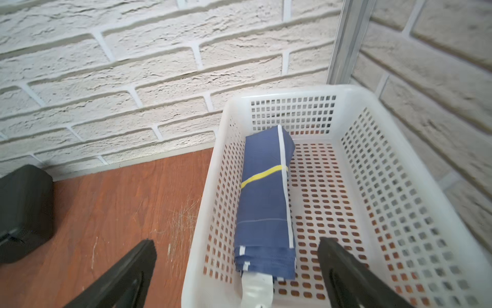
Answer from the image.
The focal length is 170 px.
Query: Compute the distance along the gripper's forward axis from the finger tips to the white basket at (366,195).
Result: 15.7 centimeters.
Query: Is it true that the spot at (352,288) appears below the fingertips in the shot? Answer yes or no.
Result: Yes.
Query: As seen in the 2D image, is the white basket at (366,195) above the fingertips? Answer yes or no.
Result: Yes.
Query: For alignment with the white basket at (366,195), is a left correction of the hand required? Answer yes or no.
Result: No.
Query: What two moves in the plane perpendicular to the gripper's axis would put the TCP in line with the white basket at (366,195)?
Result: Right 20.0 centimeters; down 9.1 centimeters.
